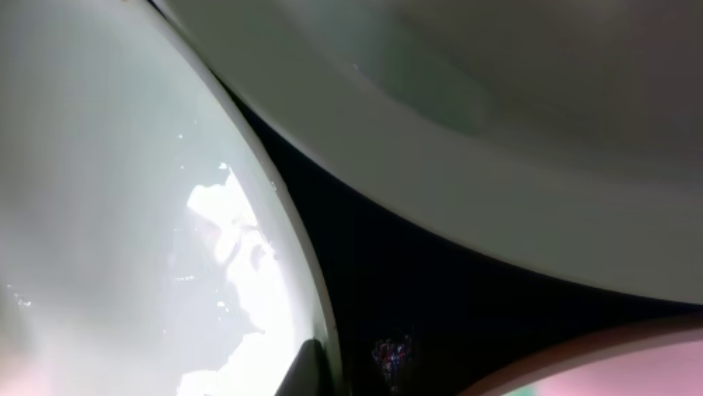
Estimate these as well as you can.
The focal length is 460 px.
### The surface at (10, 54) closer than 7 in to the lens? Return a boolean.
True

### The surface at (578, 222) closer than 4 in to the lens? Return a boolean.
True

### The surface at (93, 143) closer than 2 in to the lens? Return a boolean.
False

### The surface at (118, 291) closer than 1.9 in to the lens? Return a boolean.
False

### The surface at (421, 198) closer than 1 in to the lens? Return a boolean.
False

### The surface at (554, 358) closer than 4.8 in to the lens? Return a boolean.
True

